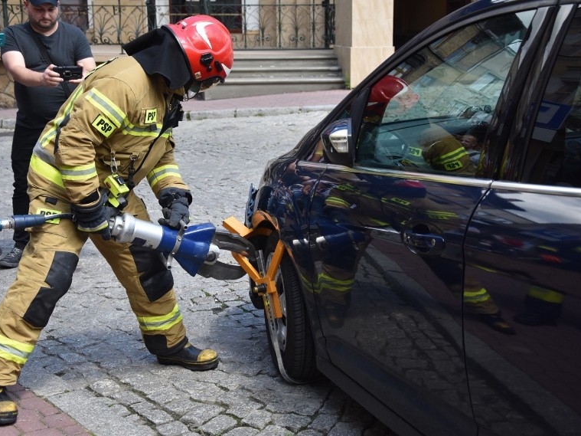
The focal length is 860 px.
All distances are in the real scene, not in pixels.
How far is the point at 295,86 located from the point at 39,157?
11.6 meters

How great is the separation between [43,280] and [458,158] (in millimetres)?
1919

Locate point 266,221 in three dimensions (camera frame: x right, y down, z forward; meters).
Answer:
(-0.11, 0.02, 4.08)

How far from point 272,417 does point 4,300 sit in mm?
1271

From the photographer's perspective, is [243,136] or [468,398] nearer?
[468,398]

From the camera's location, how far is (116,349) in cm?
458

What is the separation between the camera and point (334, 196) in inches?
130

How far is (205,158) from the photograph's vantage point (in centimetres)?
994

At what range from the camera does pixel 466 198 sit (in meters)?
2.56

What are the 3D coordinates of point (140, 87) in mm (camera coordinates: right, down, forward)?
(-652, -566, 3734)

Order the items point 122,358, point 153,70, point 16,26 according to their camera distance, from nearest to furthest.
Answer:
1. point 153,70
2. point 122,358
3. point 16,26

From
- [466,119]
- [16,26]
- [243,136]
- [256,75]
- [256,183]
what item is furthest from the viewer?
[256,75]

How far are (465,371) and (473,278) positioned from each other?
11.2 inches

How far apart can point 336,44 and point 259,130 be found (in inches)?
193

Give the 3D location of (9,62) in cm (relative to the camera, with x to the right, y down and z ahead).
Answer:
(-187, -103, 572)

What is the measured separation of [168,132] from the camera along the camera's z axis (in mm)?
4075

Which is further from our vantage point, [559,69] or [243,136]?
[243,136]

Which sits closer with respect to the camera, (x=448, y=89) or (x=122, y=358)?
(x=448, y=89)

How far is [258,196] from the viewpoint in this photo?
4221mm

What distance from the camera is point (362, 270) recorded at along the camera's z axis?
3.07m

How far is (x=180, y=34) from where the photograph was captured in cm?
373

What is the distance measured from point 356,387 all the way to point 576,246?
136 cm

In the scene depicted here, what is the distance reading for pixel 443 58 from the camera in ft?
9.87
